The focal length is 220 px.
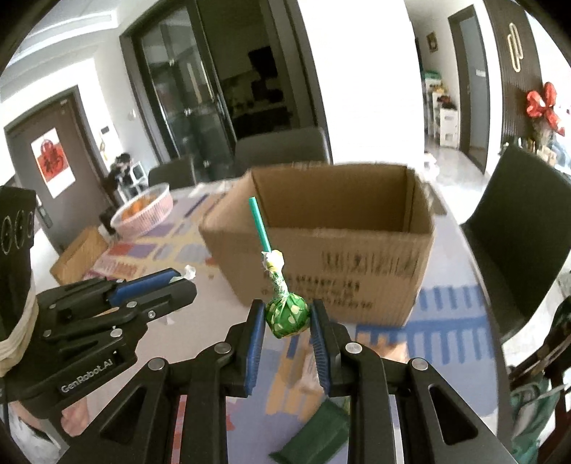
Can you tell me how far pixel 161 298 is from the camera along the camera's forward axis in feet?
0.371

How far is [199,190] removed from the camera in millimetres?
782

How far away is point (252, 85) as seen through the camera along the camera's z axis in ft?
10.106

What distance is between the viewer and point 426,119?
117.06 inches

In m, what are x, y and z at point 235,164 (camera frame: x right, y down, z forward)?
(-0.199, -0.273, 0.852)

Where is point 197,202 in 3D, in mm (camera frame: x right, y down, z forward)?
(-289, -99, 692)

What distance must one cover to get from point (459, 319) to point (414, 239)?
0.181m

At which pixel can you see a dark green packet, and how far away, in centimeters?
(313, 431), 15.2 centimeters

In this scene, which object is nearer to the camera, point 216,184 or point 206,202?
point 206,202

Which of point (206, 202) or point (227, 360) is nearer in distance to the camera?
point (227, 360)

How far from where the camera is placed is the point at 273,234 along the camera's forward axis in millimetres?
192

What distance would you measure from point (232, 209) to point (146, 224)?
49.3 centimetres

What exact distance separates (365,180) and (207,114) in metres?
1.689

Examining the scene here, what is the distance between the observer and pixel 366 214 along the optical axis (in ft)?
1.011

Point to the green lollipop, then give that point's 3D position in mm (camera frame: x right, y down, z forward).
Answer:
(286, 315), at (1, 38, 98)

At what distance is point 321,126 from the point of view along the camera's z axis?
1.257 m

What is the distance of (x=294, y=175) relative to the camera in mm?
309

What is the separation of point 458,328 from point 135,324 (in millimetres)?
325

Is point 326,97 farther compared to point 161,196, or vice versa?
point 326,97
